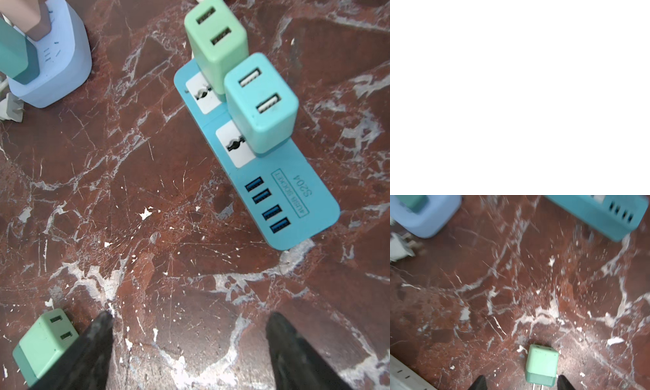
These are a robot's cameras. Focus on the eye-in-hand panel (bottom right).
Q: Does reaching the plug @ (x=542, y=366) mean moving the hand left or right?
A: Right.
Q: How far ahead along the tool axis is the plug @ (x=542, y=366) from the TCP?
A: 6 cm.
